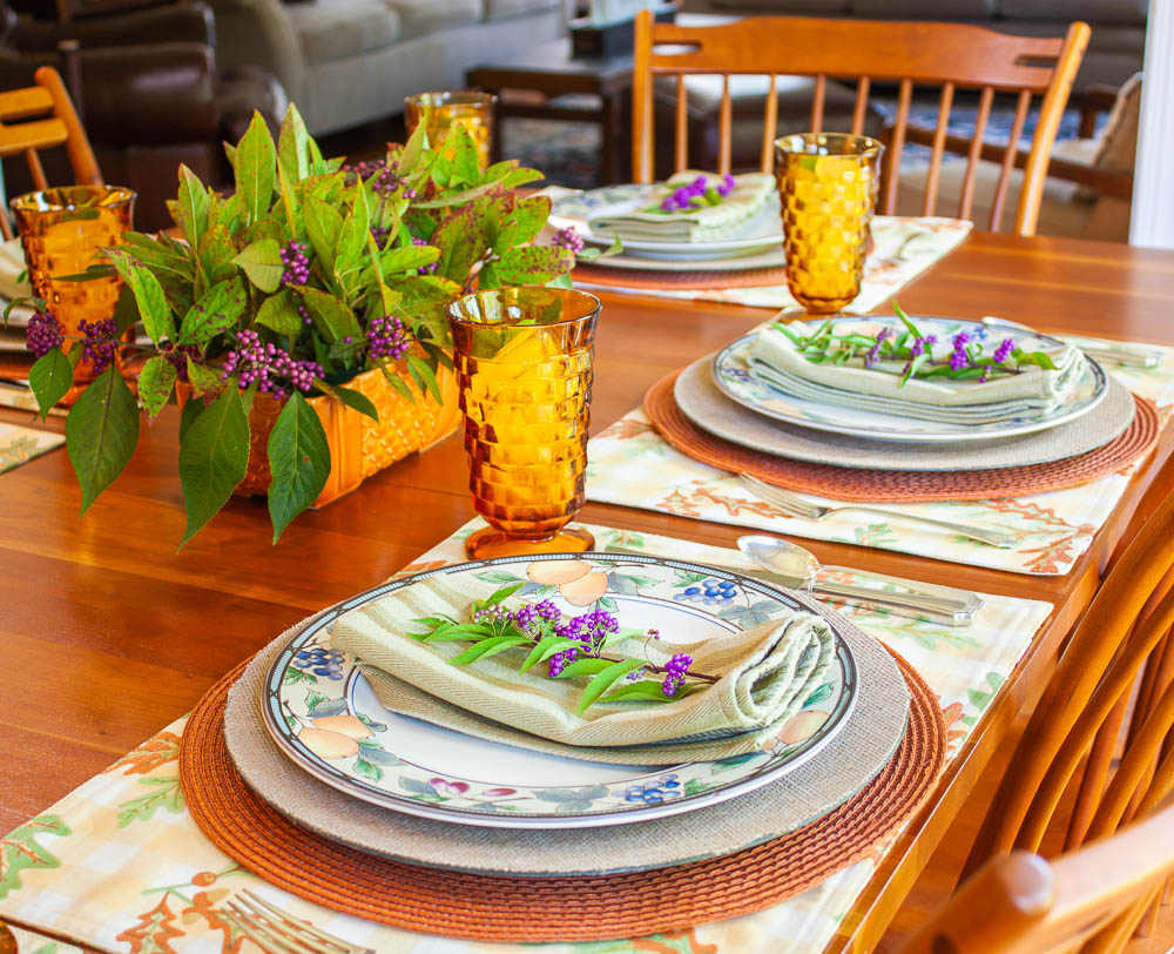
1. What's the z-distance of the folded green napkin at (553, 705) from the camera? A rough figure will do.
About 98 centimeters.
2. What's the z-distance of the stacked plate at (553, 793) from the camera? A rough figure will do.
About 94 centimeters.
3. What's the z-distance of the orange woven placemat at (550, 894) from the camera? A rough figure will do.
About 91 centimeters.
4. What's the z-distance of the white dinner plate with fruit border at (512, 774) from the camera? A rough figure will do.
About 96 centimeters.
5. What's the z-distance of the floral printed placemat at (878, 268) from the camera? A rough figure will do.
About 194 centimeters.
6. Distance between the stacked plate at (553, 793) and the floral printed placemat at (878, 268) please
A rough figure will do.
About 110 centimeters.
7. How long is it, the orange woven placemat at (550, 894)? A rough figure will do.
About 32 centimeters.
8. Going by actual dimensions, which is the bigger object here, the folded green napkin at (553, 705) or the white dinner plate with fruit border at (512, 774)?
The white dinner plate with fruit border.
